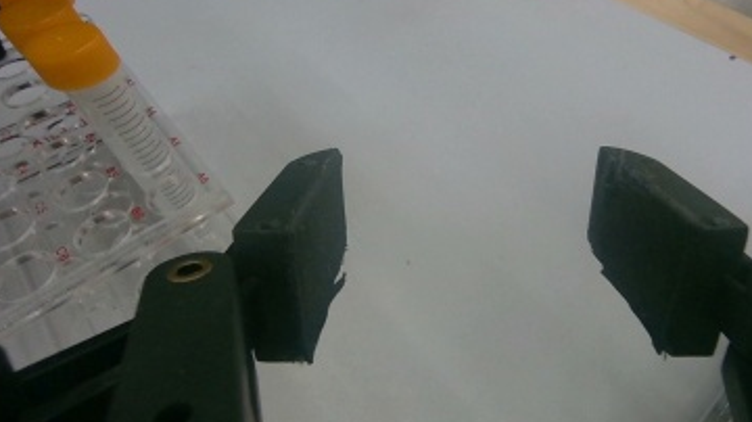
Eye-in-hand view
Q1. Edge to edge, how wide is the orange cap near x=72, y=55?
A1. 2.2 centimeters

